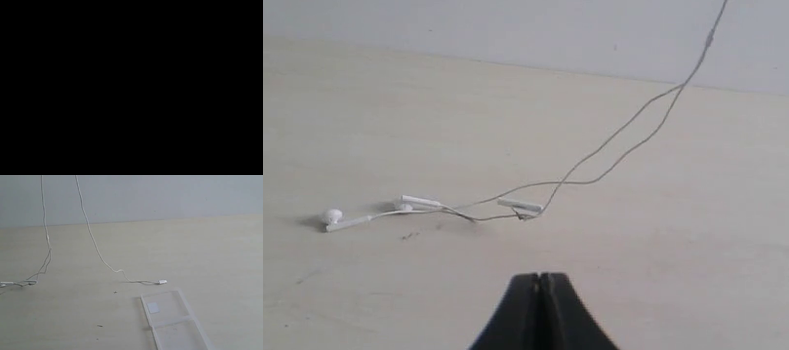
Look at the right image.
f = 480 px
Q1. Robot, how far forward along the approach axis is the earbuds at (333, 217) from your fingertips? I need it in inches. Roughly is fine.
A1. about 10 inches

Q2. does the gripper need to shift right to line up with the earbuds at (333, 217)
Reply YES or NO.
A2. NO

